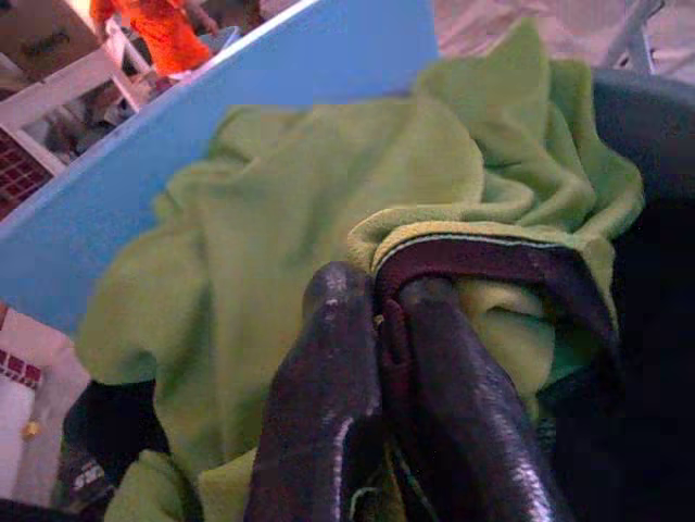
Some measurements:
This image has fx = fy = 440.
<question>Looking at this photo, what's the depth of the point at x=80, y=233? No need to be exact.</question>
<answer>~28 centimetres</answer>
<question>depth of the point at x=463, y=213
No need to be exact.</question>
<answer>~12 centimetres</answer>
<question>What's the as-the-crow-flies distance from the point at x=463, y=213 to the point at x=248, y=122? No need to be exact.</question>
<answer>~20 centimetres</answer>
<question>42 centimetres — is the point at x=545, y=83 closer than that to the camera? Write 1 for yes and 0 for no.</question>
<answer>1</answer>
<question>what is distance of the point at x=248, y=122 to the camera
No need to be exact.</question>
<answer>~28 centimetres</answer>
<question>The point at x=535, y=56 is less than 11 centimetres from camera, true? Write 1 for yes and 0 for no.</question>
<answer>0</answer>
